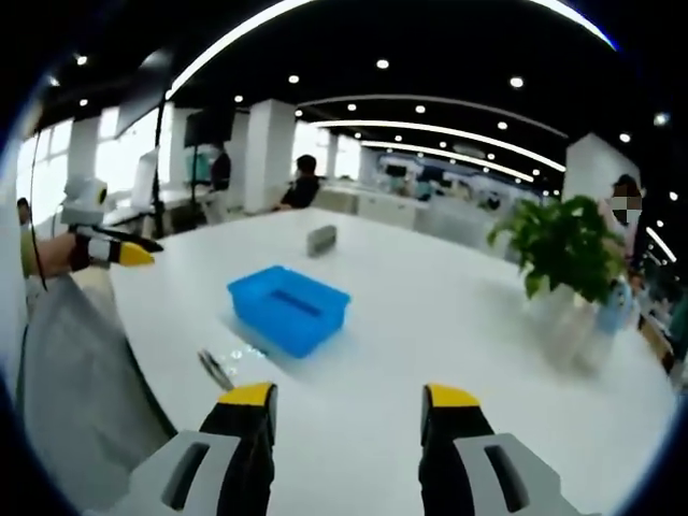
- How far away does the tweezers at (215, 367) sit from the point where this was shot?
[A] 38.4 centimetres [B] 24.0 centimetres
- [B]
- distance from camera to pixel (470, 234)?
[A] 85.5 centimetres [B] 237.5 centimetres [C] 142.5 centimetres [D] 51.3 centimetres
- [C]
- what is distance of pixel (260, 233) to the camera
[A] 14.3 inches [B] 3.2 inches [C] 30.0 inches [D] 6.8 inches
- [C]
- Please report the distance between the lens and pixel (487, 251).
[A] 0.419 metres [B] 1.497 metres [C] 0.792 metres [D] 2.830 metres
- [B]
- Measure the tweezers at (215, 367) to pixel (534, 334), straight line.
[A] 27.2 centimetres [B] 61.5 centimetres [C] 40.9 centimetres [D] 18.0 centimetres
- [B]
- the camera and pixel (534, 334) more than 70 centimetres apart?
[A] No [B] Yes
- [A]
